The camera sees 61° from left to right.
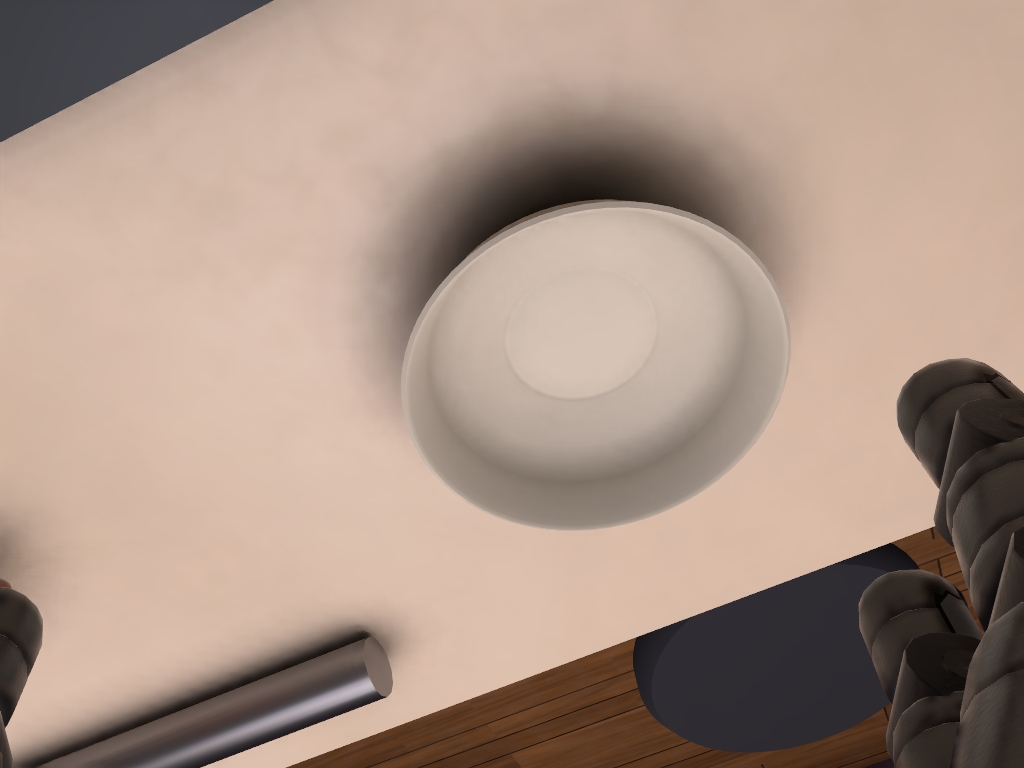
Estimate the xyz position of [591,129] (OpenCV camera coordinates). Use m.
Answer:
(0.033, -0.106, 0.362)

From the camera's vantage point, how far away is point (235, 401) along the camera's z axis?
419mm

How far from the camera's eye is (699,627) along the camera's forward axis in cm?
116.0

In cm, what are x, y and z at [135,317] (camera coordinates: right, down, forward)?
(-16.9, -3.0, 38.8)

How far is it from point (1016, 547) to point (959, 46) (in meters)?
0.351

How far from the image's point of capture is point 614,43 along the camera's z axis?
13.54 inches

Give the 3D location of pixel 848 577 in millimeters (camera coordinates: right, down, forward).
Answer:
(441, 254, 1136)

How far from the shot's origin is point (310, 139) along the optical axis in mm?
352

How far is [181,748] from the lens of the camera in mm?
512

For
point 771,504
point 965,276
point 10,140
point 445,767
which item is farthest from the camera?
point 445,767

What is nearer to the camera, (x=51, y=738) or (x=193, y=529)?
(x=193, y=529)

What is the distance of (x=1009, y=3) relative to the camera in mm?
352

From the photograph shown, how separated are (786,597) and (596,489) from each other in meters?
0.815

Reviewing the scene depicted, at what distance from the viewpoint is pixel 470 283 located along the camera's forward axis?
37.7 cm

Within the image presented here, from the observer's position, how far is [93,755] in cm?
52.8

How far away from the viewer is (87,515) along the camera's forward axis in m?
0.448

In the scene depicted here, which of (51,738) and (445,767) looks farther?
(445,767)

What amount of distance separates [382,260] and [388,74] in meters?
0.081

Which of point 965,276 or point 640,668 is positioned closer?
point 965,276

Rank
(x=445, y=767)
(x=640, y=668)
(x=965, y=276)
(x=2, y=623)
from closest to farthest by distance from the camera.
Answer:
(x=2, y=623)
(x=965, y=276)
(x=640, y=668)
(x=445, y=767)

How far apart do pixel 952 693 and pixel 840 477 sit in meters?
0.399

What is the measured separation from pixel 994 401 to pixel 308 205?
0.306 m

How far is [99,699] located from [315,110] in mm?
393
